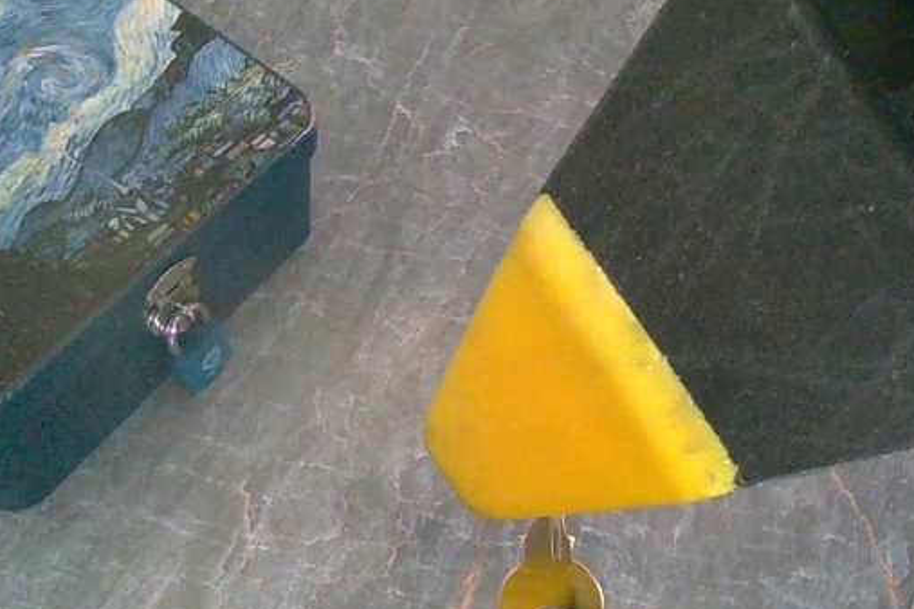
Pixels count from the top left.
How far does the camera sit from the key? No need to be exact.
10 centimetres.
i wonder if the padlock is wider than 5 centimetres
Write 1 for yes and 0 for no.
0
camera to the padlock distance pls
No need to be exact.
26 centimetres.
